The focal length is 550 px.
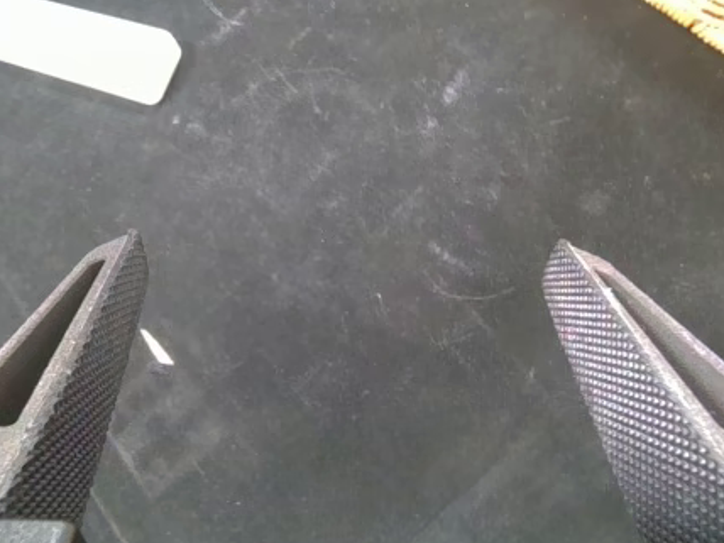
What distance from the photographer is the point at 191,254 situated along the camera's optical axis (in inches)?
10.07

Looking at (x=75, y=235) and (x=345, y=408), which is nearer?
(x=345, y=408)

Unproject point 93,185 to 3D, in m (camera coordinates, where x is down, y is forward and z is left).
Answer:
(-0.044, 0.269, 0.137)

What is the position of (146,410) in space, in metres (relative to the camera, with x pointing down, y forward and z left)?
(0.064, 0.242, 0.099)

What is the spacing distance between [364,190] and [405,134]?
0.105ft

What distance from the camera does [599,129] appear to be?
249 millimetres

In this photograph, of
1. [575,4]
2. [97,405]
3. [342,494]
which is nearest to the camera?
[97,405]

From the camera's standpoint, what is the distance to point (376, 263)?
0.808 feet

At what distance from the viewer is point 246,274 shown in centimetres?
25.1

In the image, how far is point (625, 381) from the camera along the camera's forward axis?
9.5cm

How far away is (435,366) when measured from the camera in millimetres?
234

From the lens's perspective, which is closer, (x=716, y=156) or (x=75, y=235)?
(x=716, y=156)

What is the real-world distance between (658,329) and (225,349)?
0.19m

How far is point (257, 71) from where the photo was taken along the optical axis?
10.76 inches

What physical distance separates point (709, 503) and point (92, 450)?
0.316 ft

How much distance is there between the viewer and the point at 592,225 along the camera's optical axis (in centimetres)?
24.1

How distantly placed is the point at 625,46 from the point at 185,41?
0.21 meters

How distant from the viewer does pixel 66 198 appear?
0.884ft

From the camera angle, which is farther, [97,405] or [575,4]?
[575,4]

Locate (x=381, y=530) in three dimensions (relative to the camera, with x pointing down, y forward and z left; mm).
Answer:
(104, 221, -8)

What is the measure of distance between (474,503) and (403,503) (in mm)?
28

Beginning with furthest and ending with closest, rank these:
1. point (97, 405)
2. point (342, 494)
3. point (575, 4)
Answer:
point (575, 4) > point (342, 494) > point (97, 405)

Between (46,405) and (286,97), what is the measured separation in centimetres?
21.5
